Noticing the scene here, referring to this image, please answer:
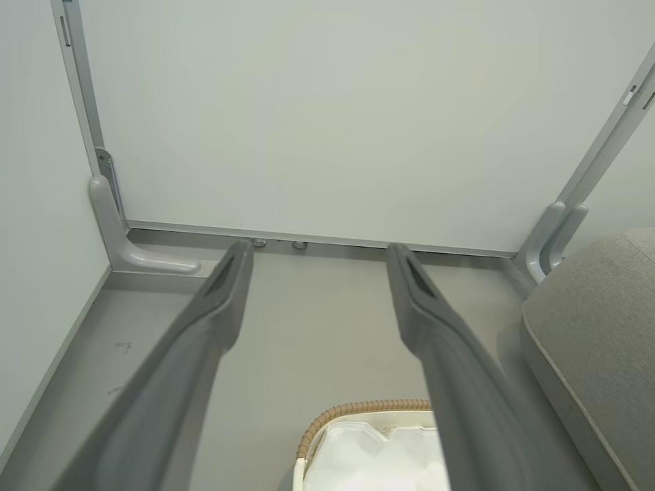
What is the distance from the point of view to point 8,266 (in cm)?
32.7

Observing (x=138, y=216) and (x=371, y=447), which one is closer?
(x=371, y=447)

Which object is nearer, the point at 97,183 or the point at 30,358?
the point at 30,358

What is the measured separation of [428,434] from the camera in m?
0.438

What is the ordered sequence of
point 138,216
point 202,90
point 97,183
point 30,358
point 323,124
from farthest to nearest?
point 138,216 > point 323,124 > point 202,90 > point 97,183 > point 30,358

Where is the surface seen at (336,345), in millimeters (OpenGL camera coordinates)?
(17, -190, -641)

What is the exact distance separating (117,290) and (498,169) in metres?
0.818

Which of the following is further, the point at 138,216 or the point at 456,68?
the point at 138,216

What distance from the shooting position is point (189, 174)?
0.627 metres

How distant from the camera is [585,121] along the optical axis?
0.654m

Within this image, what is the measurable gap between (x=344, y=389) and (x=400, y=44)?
582mm

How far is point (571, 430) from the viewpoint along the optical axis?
0.533m

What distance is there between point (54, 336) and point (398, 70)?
25.93 inches

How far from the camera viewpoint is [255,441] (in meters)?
0.488

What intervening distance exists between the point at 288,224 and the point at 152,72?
0.378 metres

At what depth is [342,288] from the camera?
762 millimetres

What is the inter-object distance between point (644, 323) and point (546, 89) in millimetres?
425

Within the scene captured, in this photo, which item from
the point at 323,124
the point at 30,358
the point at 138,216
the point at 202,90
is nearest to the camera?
the point at 30,358

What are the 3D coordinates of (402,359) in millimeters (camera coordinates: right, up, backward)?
(143, -216, -643)

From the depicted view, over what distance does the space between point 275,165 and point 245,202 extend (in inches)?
4.24

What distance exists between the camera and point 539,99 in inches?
24.23

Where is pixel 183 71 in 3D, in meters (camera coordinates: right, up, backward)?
(-0.232, 0.282, -0.510)

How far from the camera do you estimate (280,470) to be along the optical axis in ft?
1.528
